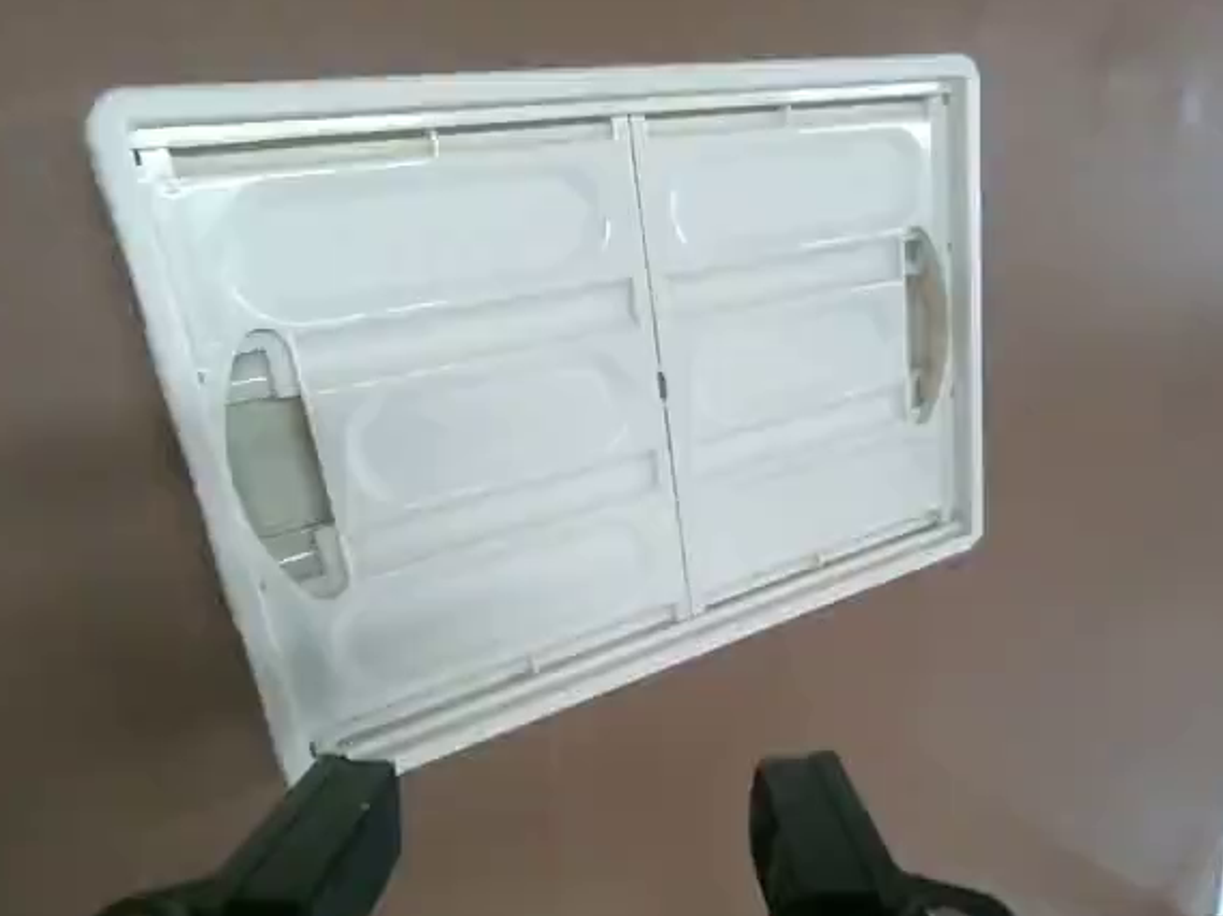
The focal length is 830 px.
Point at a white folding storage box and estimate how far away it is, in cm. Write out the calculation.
Location: (564, 394)
Endpoints: (531, 73), (558, 711)
Size in pixels = sqrt((558 - 531)**2 + (711 - 73)**2) = 639 px
Physical size ~ 28.1 cm
Depth = focal length * physical size / size in pixels = 830 * 28.1 / 639 = 36.5 cm
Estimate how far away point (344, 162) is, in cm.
32.0
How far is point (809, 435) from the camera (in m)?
0.456
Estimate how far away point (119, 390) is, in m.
0.328
